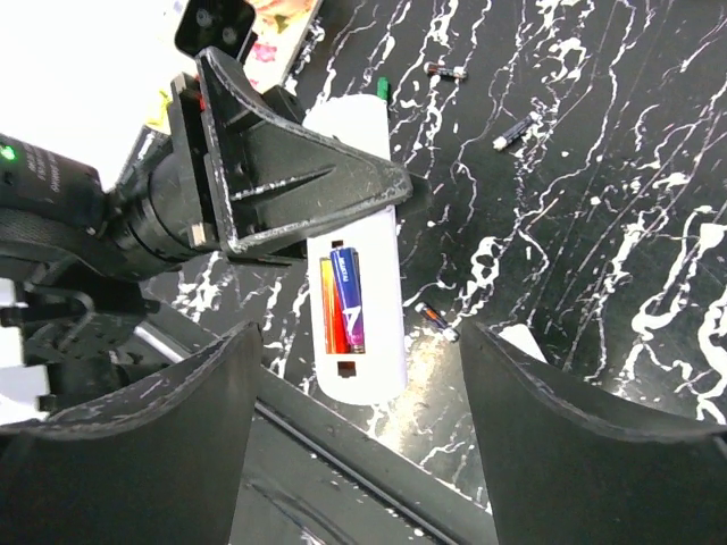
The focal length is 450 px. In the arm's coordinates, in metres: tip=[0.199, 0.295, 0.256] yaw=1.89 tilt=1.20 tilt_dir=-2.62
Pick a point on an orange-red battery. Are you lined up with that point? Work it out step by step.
Orange-red battery: at (336, 343)
Going straight down, the gripper lands at: (506, 375)
Offset right in the picture ≈ -0.034 m
Offset up in the picture ≈ 0.004 m
Picture right, in the arm's axes = (cos(yaw), sin(yaw)) = (cos(1.89), sin(1.89)) = (-0.314, 0.949)
Picture up, in the arm's axes = (-sin(yaw), cos(yaw)) = (-0.949, -0.314)
Move = offset right × picture right + offset up × picture up = -0.034 × (-0.314, 0.949) + 0.004 × (-0.949, -0.314) = (0.007, -0.034) m
Goal = tip + move = (0.199, 0.295) + (0.007, -0.034) = (0.206, 0.261) m
Length of the move = √(0.007² + (-0.034)²) = 0.035 m
Lined up (within 0.02 m)? 0.035 ≥ 0.02, so no
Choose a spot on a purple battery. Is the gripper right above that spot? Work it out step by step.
Purple battery: at (342, 256)
Going straight down, the gripper lands at: (506, 375)
Offset right in the picture ≈ -0.024 m
Offset up in the picture ≈ 0.039 m
Picture right, in the arm's axes = (cos(yaw), sin(yaw)) = (cos(1.89), sin(1.89)) = (-0.314, 0.949)
Picture up, in the arm's axes = (-sin(yaw), cos(yaw)) = (-0.949, -0.314)
Move = offset right × picture right + offset up × picture up = -0.024 × (-0.314, 0.949) + 0.039 × (-0.949, -0.314) = (-0.029, -0.035) m
Goal = tip + move = (0.199, 0.295) + (-0.029, -0.035) = (0.170, 0.260) m
Length of the move = √((-0.029)² + (-0.035)²) = 0.045 m
Lined up (within 0.02 m)? 0.045 ≥ 0.02, so no
